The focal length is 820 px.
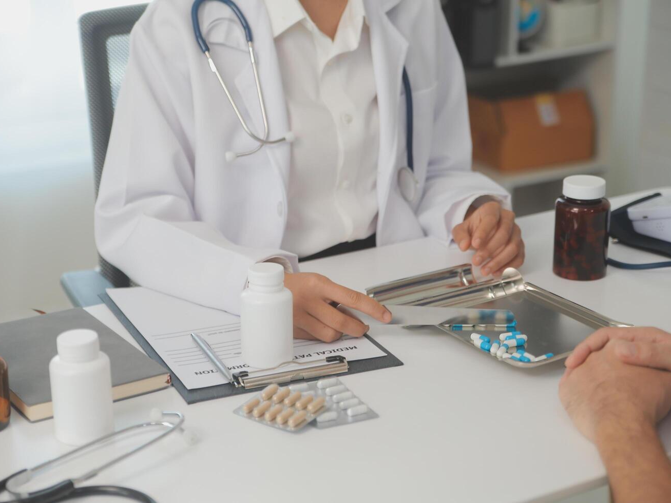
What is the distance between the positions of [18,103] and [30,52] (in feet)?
0.45

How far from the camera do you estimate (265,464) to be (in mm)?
795

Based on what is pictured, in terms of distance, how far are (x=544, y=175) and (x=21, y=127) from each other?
163cm

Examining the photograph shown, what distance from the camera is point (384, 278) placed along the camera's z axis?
125cm

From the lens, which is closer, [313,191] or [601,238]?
[601,238]

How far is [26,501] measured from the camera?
28.7 inches

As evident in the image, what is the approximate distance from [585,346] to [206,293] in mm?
508

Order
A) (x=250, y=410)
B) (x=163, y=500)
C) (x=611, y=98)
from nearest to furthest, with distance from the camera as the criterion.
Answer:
(x=163, y=500) → (x=250, y=410) → (x=611, y=98)

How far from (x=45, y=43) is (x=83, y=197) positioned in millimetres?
443

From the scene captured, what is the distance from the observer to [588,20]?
270 centimetres

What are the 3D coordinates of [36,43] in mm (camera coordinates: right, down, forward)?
(-773, -536, 2124)

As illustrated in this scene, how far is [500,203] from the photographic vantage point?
147 centimetres

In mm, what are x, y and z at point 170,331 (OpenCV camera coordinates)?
(-215, 105, 1075)

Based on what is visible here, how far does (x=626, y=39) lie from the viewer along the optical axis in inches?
117

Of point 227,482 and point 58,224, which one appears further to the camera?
point 58,224

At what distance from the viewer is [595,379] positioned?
89 cm

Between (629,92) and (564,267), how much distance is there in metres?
2.03

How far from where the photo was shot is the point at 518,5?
258 cm

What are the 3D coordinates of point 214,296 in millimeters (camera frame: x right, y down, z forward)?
(-166, 63, 1135)

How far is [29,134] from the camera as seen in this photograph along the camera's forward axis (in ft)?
7.26

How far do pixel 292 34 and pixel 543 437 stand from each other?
2.68 feet

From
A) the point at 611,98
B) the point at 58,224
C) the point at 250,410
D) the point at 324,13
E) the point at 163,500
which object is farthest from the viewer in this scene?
the point at 611,98

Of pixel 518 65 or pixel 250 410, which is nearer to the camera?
pixel 250 410
